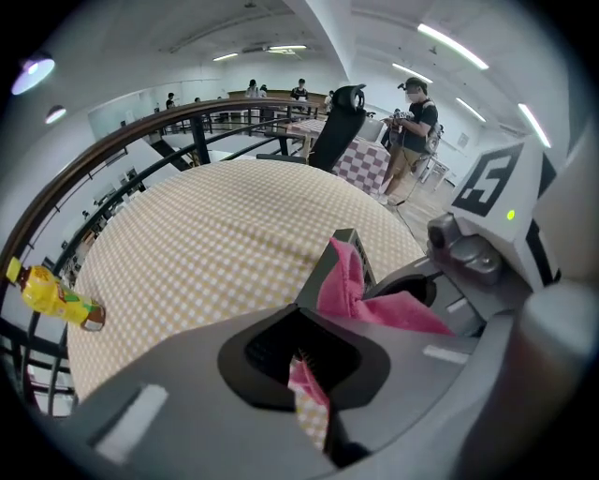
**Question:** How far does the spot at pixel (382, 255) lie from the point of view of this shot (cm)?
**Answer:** 30.9 cm

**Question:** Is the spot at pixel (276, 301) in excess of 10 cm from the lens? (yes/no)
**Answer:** yes

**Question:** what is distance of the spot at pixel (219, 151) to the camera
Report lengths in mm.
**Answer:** 3621 mm

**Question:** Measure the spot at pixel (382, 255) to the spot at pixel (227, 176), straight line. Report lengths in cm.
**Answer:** 51.6 cm

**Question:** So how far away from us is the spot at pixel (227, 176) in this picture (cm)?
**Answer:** 42.3 cm

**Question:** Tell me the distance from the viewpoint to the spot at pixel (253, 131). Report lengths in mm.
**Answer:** 3078 mm

